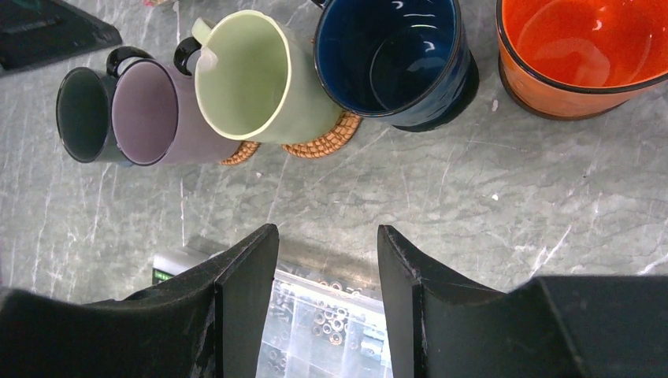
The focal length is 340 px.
Question: If a cursor moved straight across the picture from left to right, would it pass the navy blue mug near 397,68 before the glossy mauve-grey ceramic mug near 149,138?
Answer: no

Question: Suppose the glossy mauve-grey ceramic mug near 149,138 and the navy blue mug near 397,68 swapped positions. From the camera's view, which side of the navy blue mug near 397,68 would the glossy mauve-grey ceramic mug near 149,138 sit on, left or right?
Answer: right

